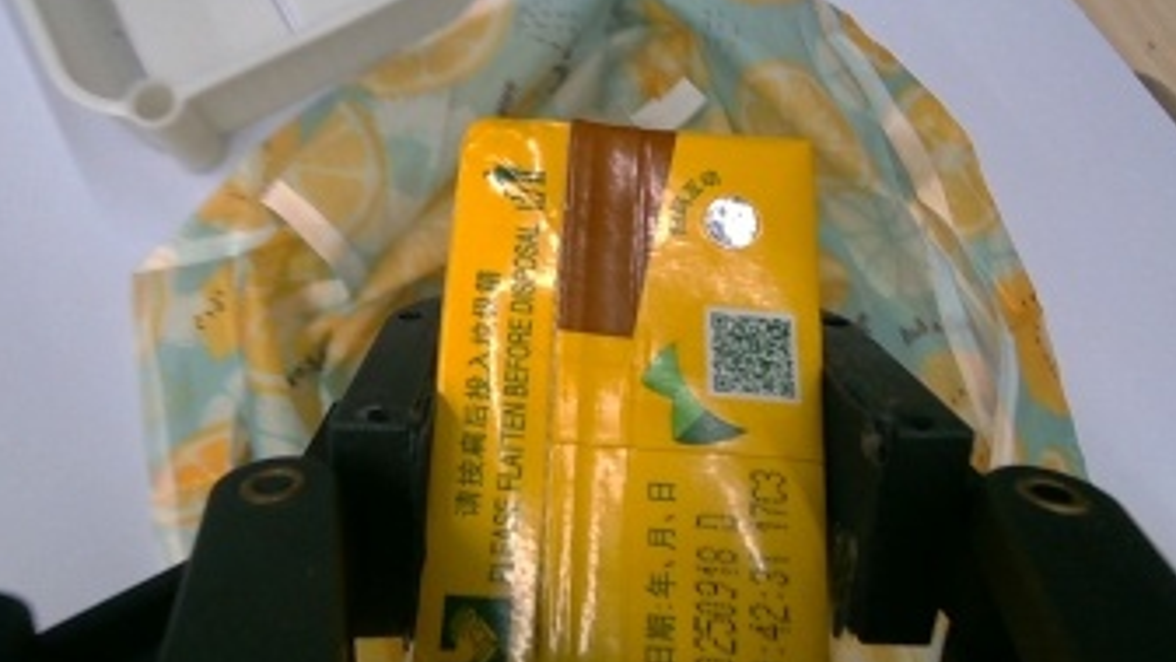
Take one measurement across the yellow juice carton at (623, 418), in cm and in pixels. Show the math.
True size: about 3.9 cm
Endpoints: (439, 418), (820, 418)
Size in pixels = 820 - 439 = 381 px
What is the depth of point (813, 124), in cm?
22.0
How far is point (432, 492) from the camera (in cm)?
7.3
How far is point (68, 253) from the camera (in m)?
0.253
